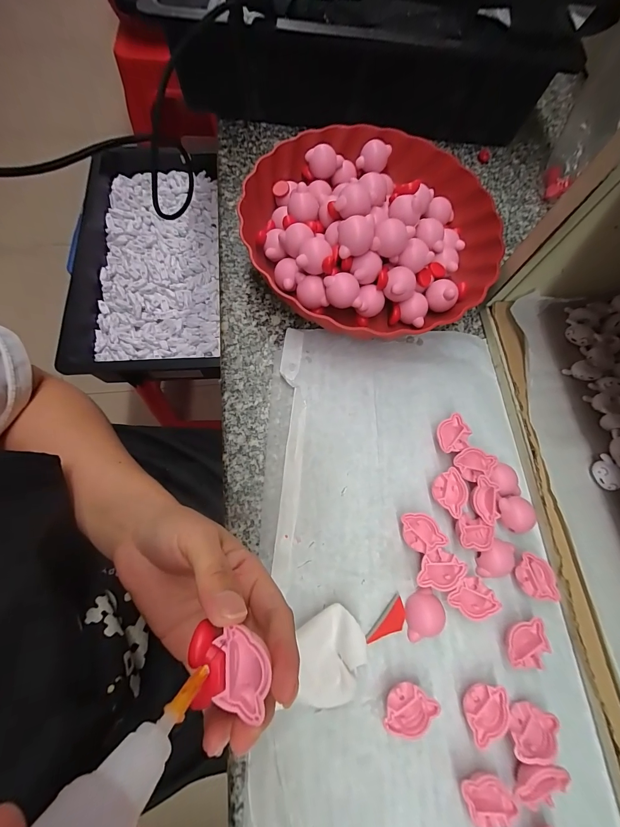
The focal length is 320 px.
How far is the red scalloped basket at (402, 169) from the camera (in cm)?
30.8
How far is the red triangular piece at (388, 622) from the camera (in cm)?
23.5
